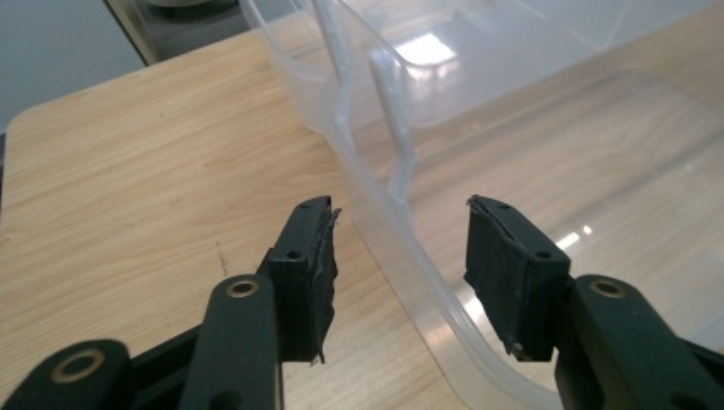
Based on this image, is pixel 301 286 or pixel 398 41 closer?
pixel 301 286

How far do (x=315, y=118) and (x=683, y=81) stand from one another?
32.6 centimetres

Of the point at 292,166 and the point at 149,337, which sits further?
the point at 292,166

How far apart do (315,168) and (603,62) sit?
290 millimetres

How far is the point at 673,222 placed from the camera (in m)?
0.24

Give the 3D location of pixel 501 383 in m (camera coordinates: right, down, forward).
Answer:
(0.075, 0.096, 0.196)

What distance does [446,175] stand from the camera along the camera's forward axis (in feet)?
0.93

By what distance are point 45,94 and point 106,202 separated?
3.995 feet

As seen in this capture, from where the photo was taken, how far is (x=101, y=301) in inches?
9.69

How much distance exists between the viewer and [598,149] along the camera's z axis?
0.938 ft

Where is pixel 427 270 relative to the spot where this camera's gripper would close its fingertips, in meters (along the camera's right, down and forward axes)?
(0.032, 0.037, 0.127)

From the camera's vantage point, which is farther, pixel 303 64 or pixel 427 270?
pixel 303 64

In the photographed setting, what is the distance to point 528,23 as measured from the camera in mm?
393

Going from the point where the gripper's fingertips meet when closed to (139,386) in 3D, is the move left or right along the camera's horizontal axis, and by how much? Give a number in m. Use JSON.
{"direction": "left", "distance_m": 0.048}

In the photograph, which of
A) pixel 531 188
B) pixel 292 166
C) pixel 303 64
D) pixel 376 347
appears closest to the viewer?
pixel 376 347

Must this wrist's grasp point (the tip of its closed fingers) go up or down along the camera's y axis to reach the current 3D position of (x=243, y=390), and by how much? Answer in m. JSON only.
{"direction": "down", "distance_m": 0.017}

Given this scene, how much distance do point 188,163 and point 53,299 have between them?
134 millimetres

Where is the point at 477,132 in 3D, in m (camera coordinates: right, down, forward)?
(0.097, -0.059, 0.307)

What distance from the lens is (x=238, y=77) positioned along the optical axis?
377 millimetres

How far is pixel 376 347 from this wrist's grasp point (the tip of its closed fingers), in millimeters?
129

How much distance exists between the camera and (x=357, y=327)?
8.79 inches

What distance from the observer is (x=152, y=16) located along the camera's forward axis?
5.470 feet

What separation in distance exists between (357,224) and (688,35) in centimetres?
38.0

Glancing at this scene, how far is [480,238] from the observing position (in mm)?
95

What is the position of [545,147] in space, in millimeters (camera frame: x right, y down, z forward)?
(146, -44, 291)

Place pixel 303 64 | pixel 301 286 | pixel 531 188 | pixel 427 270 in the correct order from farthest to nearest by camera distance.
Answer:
pixel 303 64 > pixel 531 188 > pixel 427 270 > pixel 301 286

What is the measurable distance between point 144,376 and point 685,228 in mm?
310
